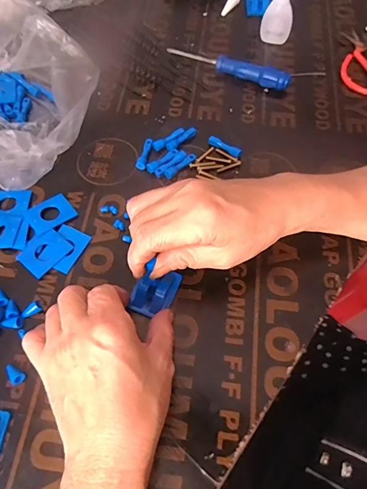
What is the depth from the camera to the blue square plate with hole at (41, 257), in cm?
33.2
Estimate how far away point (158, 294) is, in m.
0.304
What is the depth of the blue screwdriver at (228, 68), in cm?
43.6
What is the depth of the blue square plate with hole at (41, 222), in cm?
35.0
